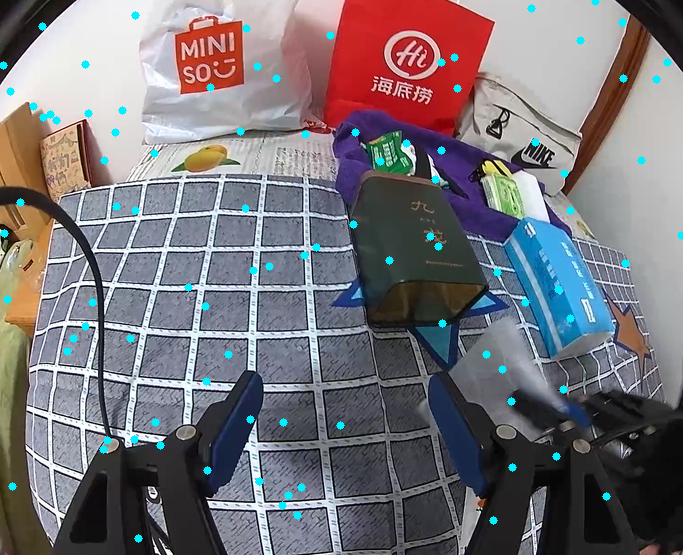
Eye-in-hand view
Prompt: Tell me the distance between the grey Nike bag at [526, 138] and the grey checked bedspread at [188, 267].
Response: Roughly 57.1 cm.

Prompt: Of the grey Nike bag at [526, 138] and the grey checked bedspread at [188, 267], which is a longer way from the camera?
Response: The grey Nike bag.

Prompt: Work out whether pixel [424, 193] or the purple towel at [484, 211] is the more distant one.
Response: The purple towel at [484, 211].

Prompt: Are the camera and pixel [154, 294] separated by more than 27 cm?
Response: No.

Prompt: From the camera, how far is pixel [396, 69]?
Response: Roughly 34.0 cm.

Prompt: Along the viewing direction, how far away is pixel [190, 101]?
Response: Roughly 27.2 cm.

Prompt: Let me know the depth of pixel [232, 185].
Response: Roughly 25.3 cm.

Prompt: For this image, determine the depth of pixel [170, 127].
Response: Roughly 30.6 cm.

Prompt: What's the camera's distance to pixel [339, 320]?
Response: Roughly 20.5 cm.

